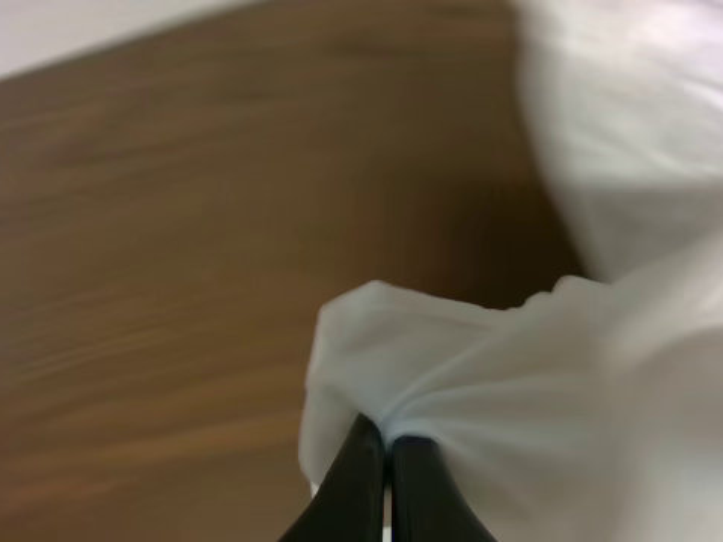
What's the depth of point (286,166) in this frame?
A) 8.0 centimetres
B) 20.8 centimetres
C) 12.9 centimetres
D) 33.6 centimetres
D) 33.6 centimetres
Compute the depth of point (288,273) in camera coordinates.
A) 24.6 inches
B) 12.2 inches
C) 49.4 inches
B) 12.2 inches
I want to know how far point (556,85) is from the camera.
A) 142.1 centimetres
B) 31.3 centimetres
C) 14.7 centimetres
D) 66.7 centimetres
B) 31.3 centimetres
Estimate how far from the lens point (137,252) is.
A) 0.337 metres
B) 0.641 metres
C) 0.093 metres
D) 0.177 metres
A) 0.337 metres
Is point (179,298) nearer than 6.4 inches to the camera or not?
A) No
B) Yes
A) No
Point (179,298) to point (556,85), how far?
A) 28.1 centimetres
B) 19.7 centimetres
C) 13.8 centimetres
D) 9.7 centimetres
A) 28.1 centimetres
